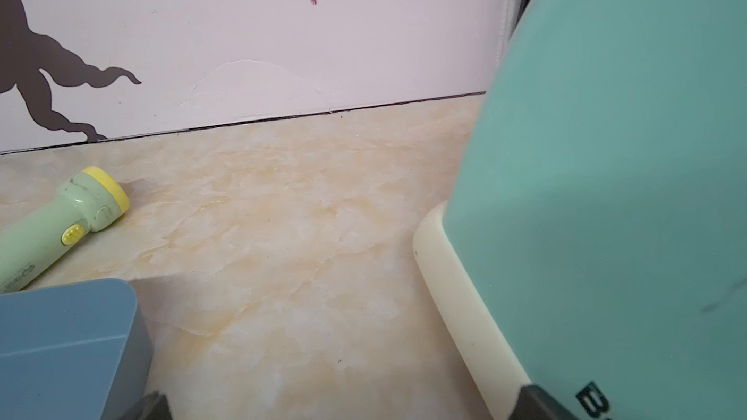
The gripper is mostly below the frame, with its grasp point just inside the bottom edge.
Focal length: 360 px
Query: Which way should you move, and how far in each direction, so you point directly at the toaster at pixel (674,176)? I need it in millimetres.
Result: right by 83mm and up by 54mm
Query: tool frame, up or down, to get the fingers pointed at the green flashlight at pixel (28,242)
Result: down
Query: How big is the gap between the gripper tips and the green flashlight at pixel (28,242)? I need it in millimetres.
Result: 293mm
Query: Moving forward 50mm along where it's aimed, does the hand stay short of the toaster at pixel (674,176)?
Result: no
